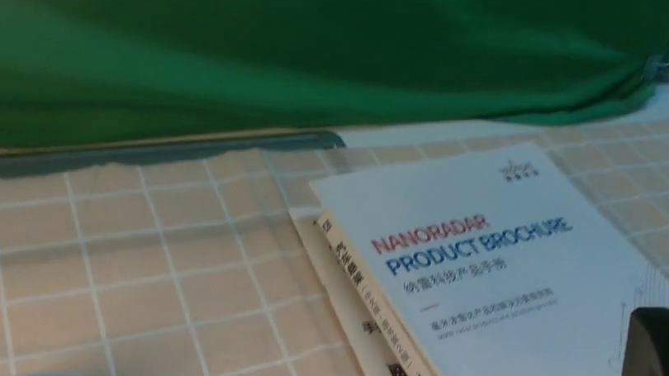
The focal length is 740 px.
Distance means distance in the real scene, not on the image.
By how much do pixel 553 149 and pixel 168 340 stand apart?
406 millimetres

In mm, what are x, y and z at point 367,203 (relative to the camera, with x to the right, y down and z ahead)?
(22, 10, 493)

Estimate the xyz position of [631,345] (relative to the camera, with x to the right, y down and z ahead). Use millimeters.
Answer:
(45, 24, 111)

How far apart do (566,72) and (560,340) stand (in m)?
0.336

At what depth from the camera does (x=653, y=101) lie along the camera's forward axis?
808 mm

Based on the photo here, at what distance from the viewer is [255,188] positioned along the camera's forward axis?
544 mm

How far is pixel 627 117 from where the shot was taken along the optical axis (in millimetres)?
763

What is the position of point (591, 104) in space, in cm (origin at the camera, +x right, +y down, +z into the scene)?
(25.9, -8.4, 73.3)

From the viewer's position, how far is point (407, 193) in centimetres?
50.6

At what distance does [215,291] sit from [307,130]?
0.619ft

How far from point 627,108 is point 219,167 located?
1.452ft

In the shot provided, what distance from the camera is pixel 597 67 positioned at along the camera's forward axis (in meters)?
0.702

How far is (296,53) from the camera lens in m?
0.569

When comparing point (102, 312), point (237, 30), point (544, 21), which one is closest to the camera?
point (102, 312)

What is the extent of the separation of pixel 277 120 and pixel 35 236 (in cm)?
19.7

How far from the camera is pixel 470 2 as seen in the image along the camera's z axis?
60.1cm

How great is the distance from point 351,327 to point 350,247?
0.049 metres

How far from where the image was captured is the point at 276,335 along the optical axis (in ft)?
1.479

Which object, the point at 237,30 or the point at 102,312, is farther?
the point at 237,30

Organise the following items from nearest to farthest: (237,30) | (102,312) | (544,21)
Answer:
(102,312) → (237,30) → (544,21)

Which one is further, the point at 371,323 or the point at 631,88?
the point at 631,88

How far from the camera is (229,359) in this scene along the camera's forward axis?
0.432 m

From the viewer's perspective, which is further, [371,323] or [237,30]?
[237,30]
